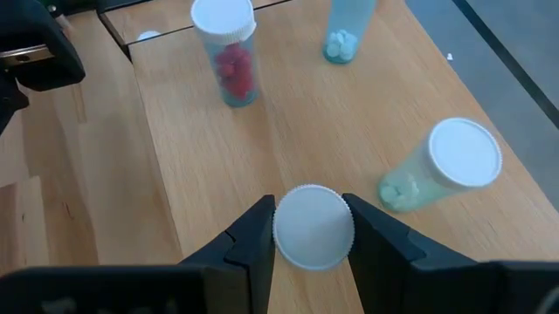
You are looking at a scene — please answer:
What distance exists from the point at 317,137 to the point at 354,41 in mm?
62

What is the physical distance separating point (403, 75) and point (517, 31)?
137.3 centimetres

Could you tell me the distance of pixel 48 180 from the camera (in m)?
0.297

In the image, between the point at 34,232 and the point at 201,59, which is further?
the point at 34,232

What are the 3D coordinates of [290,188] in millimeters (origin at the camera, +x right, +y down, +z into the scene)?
(3, 17, 152)

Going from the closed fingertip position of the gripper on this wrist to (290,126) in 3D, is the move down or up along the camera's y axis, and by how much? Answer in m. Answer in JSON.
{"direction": "up", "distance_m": 0.037}

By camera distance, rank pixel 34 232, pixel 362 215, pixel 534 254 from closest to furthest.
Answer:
pixel 362 215
pixel 534 254
pixel 34 232

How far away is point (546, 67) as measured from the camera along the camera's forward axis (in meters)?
1.086

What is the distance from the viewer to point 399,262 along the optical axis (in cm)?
6.2

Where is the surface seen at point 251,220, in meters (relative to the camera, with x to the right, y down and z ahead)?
(-0.010, 0.018, 0.082)

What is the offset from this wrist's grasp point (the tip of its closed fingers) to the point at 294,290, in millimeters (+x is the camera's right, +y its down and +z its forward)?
(-6, 45, 26)

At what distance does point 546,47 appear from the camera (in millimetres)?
1120

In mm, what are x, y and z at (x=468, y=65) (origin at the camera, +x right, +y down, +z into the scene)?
(705, -353, 1081)

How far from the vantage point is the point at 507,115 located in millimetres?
1009

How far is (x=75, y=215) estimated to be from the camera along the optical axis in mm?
285

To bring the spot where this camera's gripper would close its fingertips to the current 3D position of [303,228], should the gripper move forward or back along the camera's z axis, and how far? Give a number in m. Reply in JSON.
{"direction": "back", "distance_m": 0.021}

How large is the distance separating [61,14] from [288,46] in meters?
0.360

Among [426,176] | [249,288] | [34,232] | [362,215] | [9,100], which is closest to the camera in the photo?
[249,288]

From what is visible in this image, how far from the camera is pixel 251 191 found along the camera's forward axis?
0.496ft

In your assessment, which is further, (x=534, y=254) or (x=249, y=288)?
(x=534, y=254)

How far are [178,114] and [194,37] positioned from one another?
0.058 m

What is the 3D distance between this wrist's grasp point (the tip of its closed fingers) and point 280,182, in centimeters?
4.6

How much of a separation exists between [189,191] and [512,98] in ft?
4.208

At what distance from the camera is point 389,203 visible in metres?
0.147

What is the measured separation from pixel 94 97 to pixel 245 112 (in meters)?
0.267

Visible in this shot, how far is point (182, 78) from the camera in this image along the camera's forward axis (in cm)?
17.4

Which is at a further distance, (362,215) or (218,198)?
(218,198)
